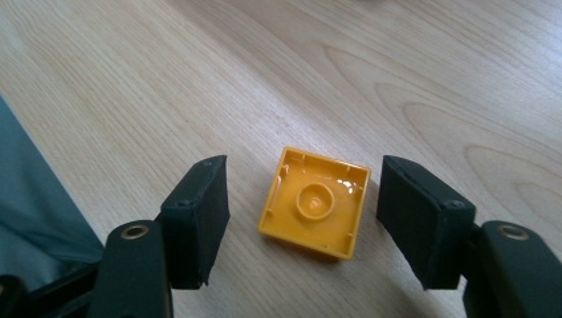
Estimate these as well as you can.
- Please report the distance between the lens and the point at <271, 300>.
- Around 9.9 centimeters
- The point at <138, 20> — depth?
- Around 15.4 centimeters
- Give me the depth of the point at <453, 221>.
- Around 6.3 centimeters
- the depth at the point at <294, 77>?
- Around 13.3 centimeters
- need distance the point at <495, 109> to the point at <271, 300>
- Around 11.8 centimeters
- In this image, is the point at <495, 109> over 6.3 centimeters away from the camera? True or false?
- True
